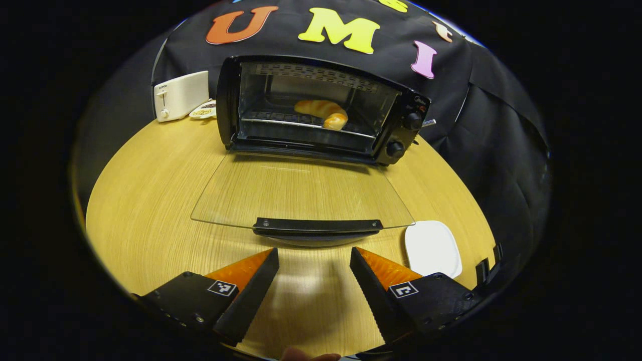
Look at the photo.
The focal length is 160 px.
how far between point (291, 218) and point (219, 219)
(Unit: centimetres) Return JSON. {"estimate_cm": 9.3}
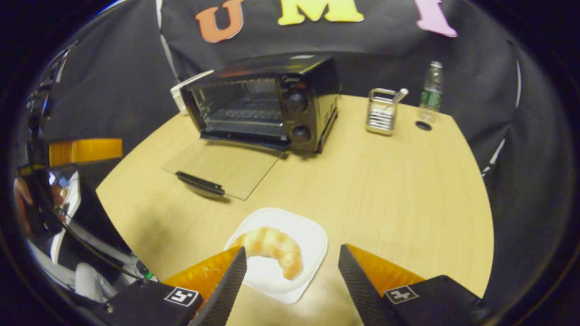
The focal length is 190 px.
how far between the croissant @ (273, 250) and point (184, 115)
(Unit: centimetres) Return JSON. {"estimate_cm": 80.5}
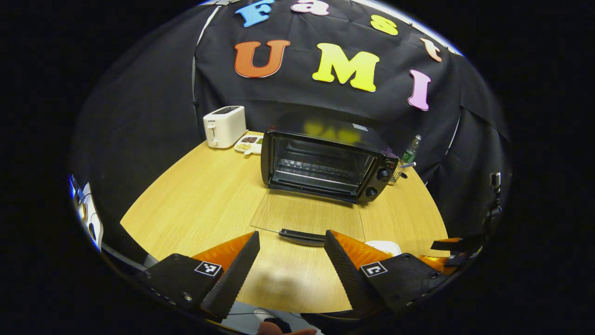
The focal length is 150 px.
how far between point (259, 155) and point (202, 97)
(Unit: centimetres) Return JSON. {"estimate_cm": 63.9}
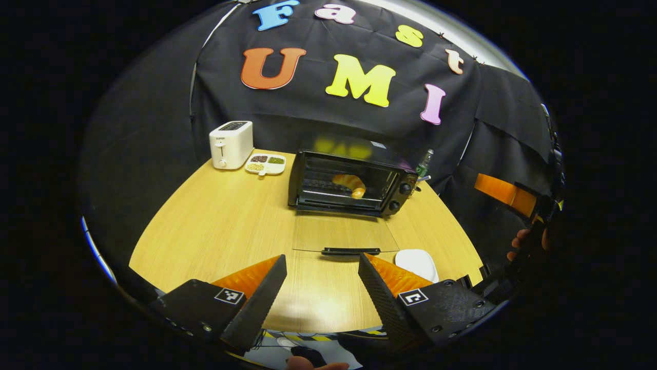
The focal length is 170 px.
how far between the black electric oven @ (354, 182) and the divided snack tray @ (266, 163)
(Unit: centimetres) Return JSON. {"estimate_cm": 35.8}
